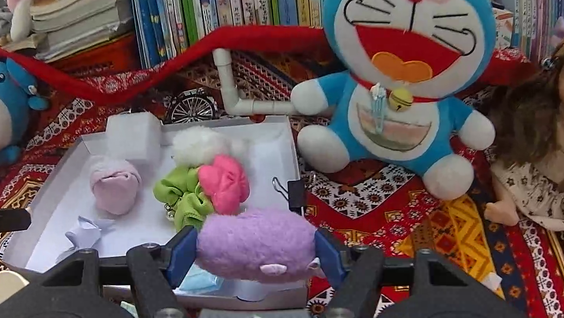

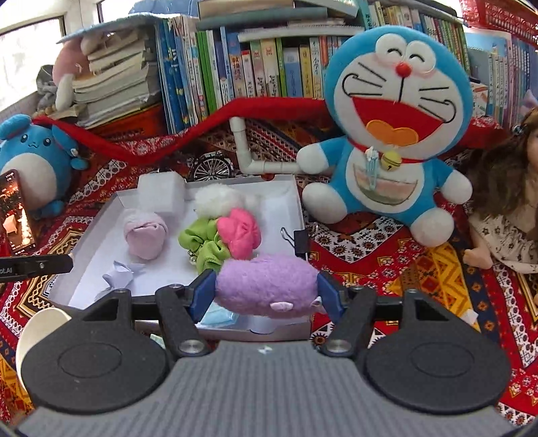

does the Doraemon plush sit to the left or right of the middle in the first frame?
right
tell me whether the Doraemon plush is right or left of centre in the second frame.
right
